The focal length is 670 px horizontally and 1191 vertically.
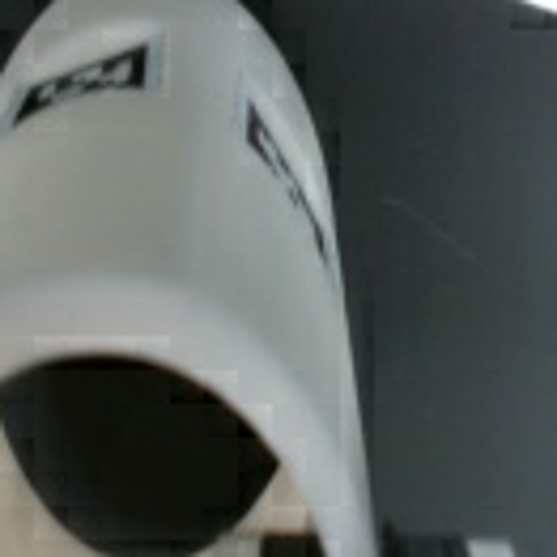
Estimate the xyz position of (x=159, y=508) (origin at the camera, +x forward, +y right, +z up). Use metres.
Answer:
(0.176, -0.030, -0.033)

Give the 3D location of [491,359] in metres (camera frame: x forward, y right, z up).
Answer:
(0.174, 0.056, -0.012)

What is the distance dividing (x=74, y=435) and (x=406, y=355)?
8.5cm

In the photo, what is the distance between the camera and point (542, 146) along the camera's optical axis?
0.545 feet

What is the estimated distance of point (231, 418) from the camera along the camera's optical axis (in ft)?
0.569

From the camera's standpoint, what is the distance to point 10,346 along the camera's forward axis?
0.064 m

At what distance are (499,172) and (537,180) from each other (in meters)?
0.010

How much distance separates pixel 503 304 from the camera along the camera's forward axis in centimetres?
17.2

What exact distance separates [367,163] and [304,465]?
10.3 centimetres

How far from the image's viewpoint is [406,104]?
16.5 cm

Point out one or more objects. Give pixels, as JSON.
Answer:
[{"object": "shade", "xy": [150, 227]}]

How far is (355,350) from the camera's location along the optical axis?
0.567 ft

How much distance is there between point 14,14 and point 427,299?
0.108 meters

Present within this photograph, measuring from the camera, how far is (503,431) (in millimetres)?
176

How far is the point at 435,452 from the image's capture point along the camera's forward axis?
17.7 cm
